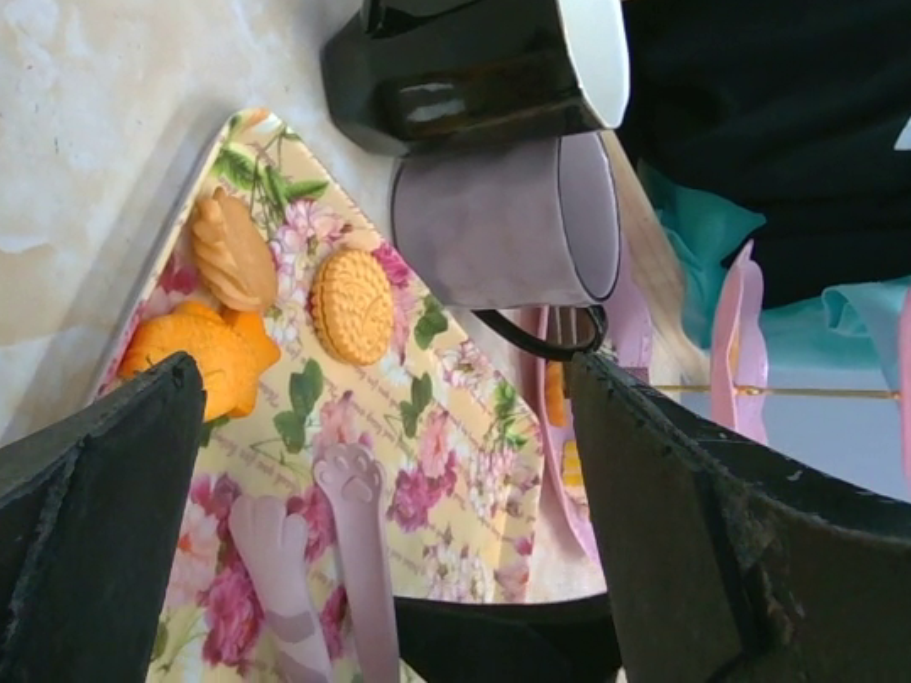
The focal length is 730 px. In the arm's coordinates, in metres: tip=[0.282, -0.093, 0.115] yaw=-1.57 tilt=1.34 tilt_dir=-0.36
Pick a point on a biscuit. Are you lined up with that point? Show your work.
Biscuit: at (354, 305)
Spot straight below the gripper: (83, 401)
Error right in the image ~ 0.108 m
Error up in the image ~ 0.048 m
Image right, in the arm's axes = (cos(yaw), sin(yaw)) = (cos(-1.57), sin(-1.57)) = (0.001, -1.000)
Image up, in the arm's axes = (-sin(yaw), cos(yaw)) = (1.000, 0.001)
Move = error right * image right + error up * image up = 0.108 * (0.001, -1.000) + 0.048 * (1.000, 0.001) = (0.048, -0.108) m
New position = tip + move = (0.282, -0.093) + (0.048, -0.108) = (0.330, -0.201) m
Length of the move = sqrt(0.048**2 + (-0.108)**2) = 0.118 m
Lined up (within 0.02 m)? 0.118 >= 0.02, so no
